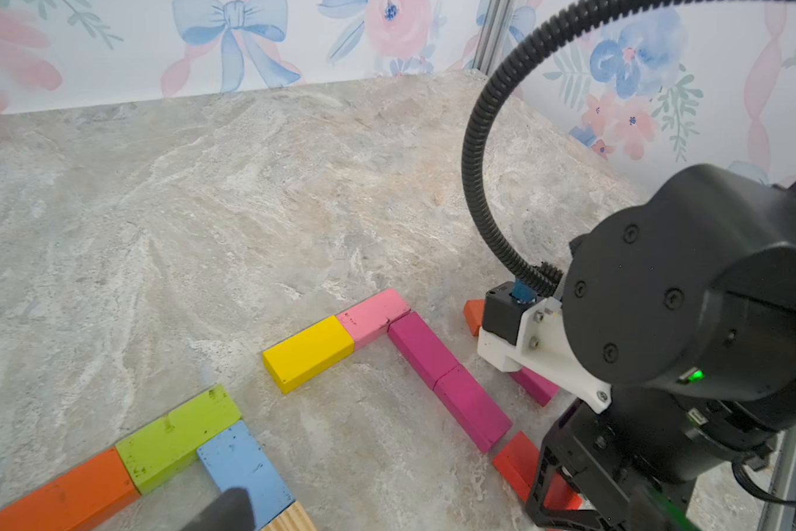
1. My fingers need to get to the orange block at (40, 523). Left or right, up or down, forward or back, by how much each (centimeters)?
The orange block at (40, 523) is 19.6 cm to the left, 9.9 cm down and 5.9 cm forward.
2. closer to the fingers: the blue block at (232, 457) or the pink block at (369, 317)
Nearer: the blue block
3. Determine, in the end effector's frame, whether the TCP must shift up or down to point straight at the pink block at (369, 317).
In the end effector's frame, pointing straight at the pink block at (369, 317) requires the gripper to move down.
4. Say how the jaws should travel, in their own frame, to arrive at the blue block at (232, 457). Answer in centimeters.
The fingertips will meet the blue block at (232, 457) after a gripper-frame move of 12.2 cm to the left, 10.4 cm down and 10.0 cm forward.
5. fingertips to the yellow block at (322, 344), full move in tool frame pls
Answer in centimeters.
The fingertips will meet the yellow block at (322, 344) after a gripper-frame move of 8.8 cm to the left, 8.5 cm down and 17.8 cm forward.
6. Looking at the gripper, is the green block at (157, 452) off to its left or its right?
It's left for the green block at (157, 452).
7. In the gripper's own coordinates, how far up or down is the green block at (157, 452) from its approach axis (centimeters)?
For the arm to point straight at the green block at (157, 452), its up/down shift in the end effector's frame is 9.5 cm down.
